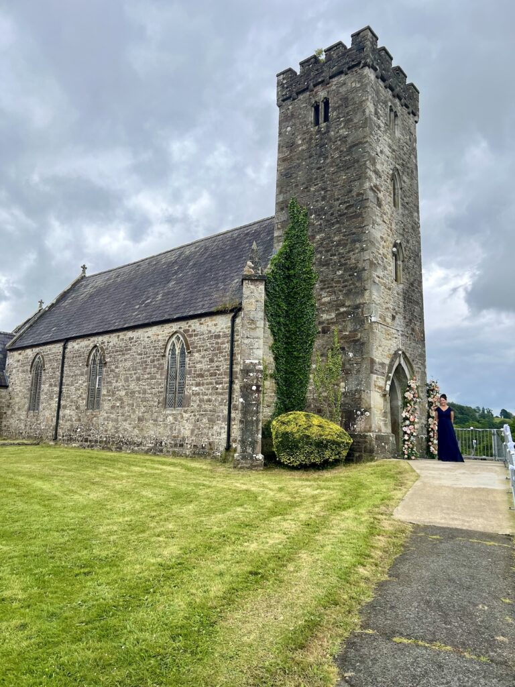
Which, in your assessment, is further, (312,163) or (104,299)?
(104,299)

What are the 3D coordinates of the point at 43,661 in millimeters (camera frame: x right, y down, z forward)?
(-1629, 2427, 3516)

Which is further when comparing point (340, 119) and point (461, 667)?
point (340, 119)

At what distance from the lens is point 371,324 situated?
15.5 meters

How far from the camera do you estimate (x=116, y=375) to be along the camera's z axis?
20906mm

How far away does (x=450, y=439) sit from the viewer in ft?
51.4

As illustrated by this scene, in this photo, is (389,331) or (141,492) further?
(389,331)

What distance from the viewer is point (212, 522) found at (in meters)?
7.44

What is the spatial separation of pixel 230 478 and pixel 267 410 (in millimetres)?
3840

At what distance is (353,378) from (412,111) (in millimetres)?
12800

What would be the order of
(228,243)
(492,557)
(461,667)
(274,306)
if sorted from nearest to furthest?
(461,667) < (492,557) < (274,306) < (228,243)

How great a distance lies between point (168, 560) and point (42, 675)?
93.5 inches

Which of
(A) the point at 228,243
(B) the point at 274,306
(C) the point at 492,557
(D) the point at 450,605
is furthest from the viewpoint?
(A) the point at 228,243

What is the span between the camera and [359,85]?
56.9 ft

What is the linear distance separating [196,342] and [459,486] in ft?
36.3

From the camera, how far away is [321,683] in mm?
3324

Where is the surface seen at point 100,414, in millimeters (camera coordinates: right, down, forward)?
(-7234, 3268, 21297)

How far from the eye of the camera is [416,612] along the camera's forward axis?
4.46 metres

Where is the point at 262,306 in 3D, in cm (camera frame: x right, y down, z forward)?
(17, -122, 1544)

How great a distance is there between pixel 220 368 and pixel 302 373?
3.03m

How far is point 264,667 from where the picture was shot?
3.50m

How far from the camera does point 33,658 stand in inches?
140

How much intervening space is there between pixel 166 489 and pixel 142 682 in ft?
23.9
